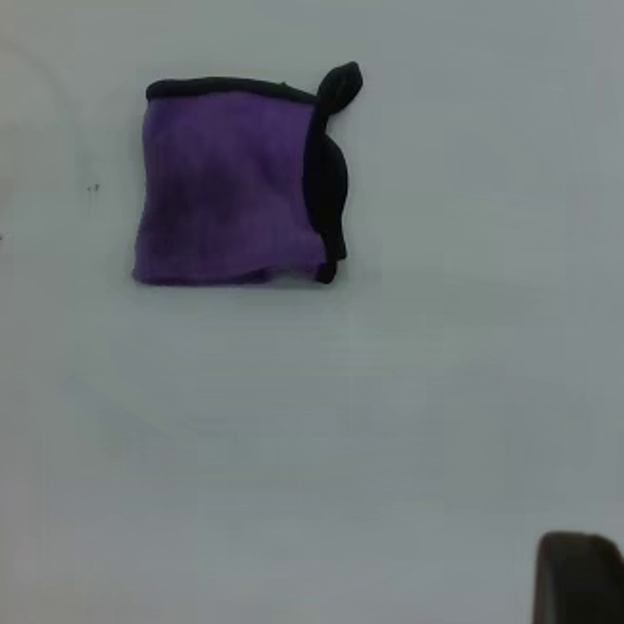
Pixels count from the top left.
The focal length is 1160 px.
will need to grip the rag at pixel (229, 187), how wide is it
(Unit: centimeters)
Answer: 10.4 centimeters
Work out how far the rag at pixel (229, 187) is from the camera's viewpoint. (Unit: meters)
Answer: 0.585 meters
